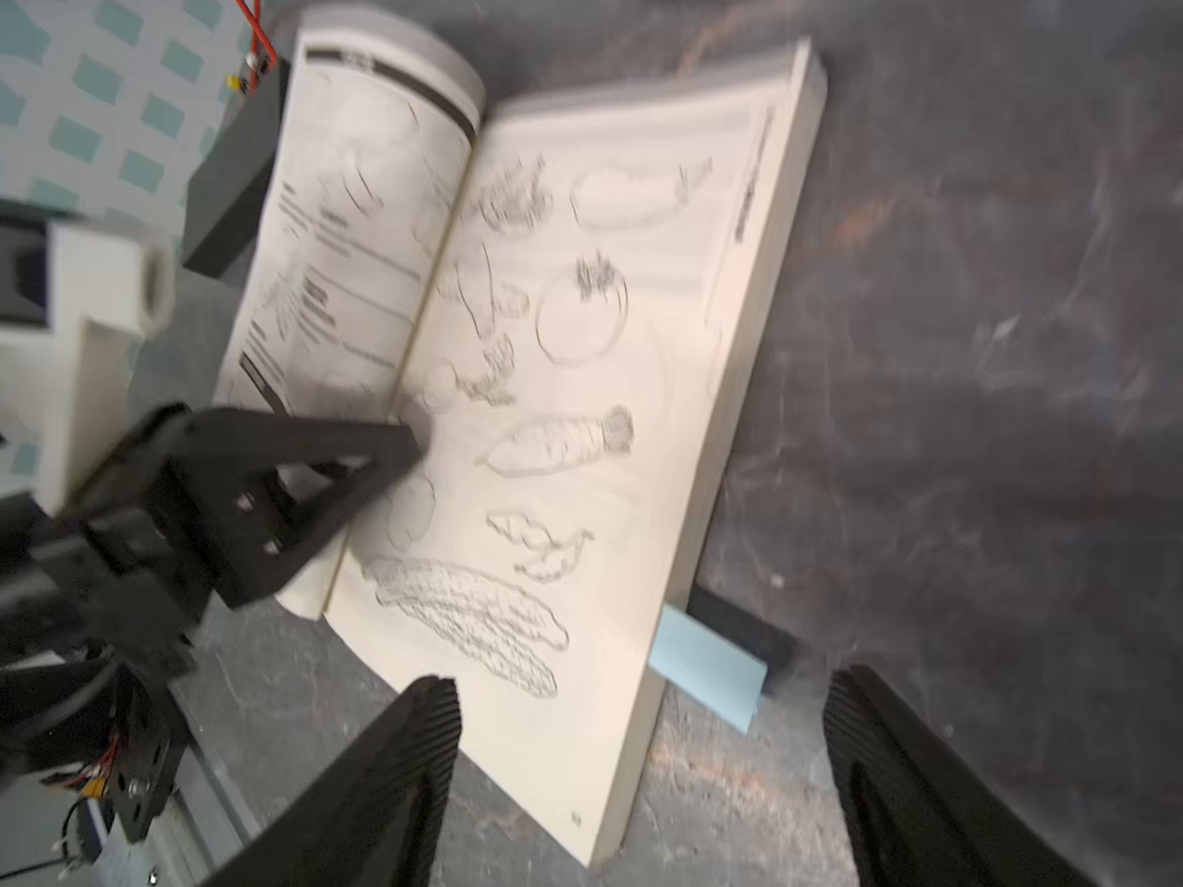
**Question:** How much length does the pale blue sticky note at column 715, row 673 have?
**Answer:** 3.6 cm

**Question:** the pale blue sticky note at column 715, row 673, width
**Answer:** 2.1 cm

